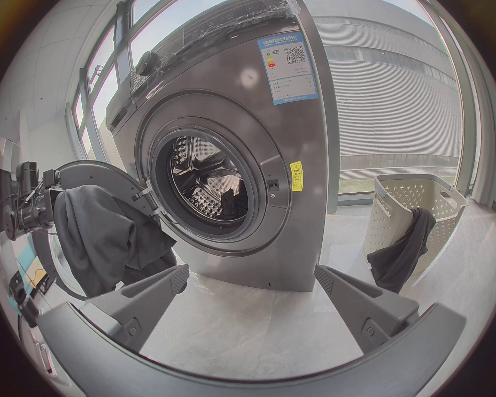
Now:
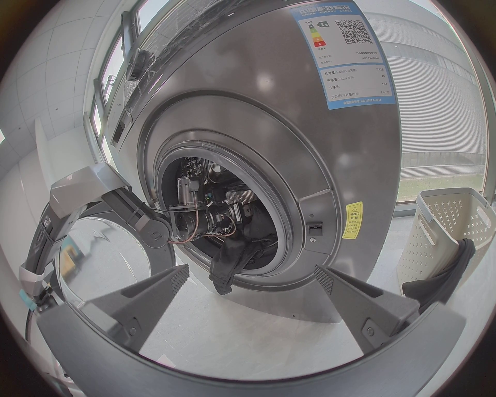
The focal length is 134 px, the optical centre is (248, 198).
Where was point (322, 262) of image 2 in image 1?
[283, 216]
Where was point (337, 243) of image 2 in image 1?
[290, 196]
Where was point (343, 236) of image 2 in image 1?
[293, 189]
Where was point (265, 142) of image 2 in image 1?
[237, 125]
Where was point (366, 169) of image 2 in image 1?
[300, 140]
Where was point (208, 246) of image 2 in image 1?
[192, 220]
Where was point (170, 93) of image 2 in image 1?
[173, 89]
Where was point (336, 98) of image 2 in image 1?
[278, 97]
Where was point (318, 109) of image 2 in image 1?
[268, 104]
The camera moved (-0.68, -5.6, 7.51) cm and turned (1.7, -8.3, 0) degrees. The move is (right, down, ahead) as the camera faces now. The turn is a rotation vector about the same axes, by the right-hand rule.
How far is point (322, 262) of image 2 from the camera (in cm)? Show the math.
In image 1: (283, 216)
Lens distortion: too large to triangulate
Estimated depth ≈ 18.5 cm
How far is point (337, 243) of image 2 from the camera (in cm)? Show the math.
In image 1: (290, 196)
Lens distortion: too large to triangulate
Estimated depth ≈ 15.5 cm
